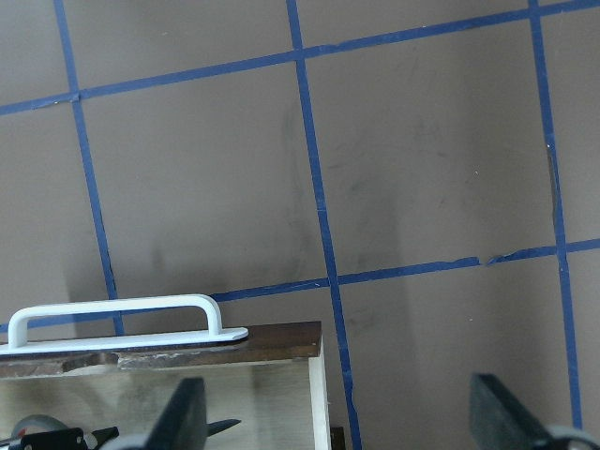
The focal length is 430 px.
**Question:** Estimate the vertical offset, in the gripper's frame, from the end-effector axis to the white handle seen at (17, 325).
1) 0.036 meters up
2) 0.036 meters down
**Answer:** 2)

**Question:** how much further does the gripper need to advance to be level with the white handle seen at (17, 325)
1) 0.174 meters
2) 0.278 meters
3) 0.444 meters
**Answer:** 1)

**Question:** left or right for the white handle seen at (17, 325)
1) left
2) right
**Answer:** 1)

